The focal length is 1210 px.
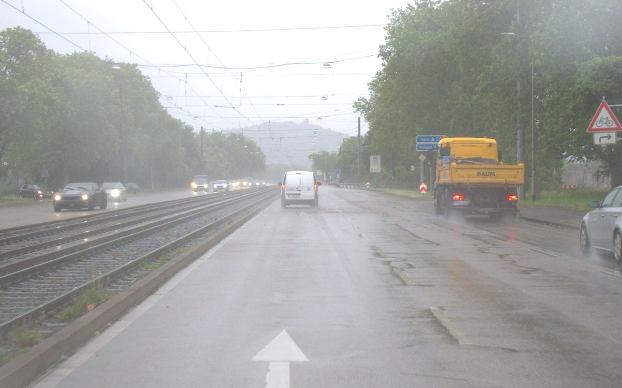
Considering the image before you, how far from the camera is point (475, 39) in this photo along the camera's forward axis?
76.5 m

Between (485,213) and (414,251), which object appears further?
(485,213)

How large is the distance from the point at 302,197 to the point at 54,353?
46.5 metres

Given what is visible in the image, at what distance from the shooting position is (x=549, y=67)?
6517 centimetres

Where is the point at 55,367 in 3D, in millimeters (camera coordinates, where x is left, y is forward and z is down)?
(1975, 9352, 1335)

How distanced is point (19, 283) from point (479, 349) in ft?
30.9

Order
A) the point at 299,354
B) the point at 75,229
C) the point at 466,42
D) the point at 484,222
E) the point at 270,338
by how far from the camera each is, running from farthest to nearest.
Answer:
the point at 466,42, the point at 484,222, the point at 75,229, the point at 270,338, the point at 299,354

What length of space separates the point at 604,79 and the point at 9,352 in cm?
3429

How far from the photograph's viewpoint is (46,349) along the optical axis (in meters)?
9.54

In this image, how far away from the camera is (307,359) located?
10081mm

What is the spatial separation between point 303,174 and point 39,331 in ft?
149

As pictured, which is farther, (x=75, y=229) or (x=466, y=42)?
(x=466, y=42)

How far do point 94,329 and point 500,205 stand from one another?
101 feet

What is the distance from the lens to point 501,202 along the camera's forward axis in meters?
41.6

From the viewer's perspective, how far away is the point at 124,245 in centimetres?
2797

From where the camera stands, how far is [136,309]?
13.5 meters

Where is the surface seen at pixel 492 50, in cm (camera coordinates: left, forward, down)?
(-1151, 7639, -901)

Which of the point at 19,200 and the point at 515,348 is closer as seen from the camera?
the point at 515,348

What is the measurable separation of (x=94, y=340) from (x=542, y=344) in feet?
13.3

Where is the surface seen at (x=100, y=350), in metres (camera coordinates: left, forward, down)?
(1.82, 10.46, 1.34)

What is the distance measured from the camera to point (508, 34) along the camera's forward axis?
76858mm

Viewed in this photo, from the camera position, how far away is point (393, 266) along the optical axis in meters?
19.6

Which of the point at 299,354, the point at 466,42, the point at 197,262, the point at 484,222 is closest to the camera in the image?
the point at 299,354
